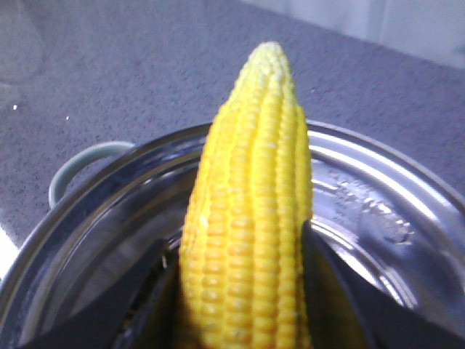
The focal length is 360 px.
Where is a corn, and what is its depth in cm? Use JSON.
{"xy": [243, 301], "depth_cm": 8.3}
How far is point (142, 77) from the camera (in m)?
0.51
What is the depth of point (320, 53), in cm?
50.0
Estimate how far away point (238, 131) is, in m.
0.11
